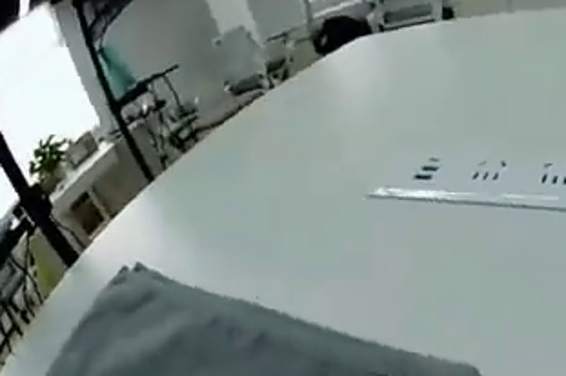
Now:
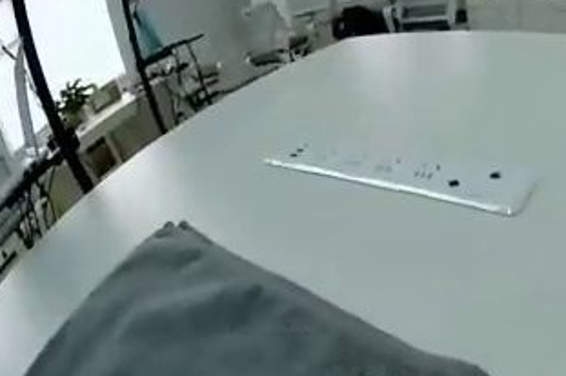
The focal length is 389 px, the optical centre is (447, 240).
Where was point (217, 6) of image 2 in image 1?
[185, 41]
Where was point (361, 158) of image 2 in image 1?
[561, 171]
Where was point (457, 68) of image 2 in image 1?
[557, 46]
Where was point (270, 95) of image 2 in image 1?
[298, 104]
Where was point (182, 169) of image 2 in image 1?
[203, 222]
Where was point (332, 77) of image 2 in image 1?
[380, 72]
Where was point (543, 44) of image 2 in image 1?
out of view
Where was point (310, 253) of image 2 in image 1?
out of view
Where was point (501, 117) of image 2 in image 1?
out of view
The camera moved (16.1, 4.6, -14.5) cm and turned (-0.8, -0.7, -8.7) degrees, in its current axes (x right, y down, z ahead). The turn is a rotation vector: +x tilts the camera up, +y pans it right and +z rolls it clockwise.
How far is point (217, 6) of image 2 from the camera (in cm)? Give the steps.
In image 1: (185, 41)
Lens distortion: too large to triangulate
Depth ~ 347.1 cm
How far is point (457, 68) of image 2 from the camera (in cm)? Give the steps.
In image 1: (557, 46)
Lens distortion: too large to triangulate
Depth ~ 56.4 cm
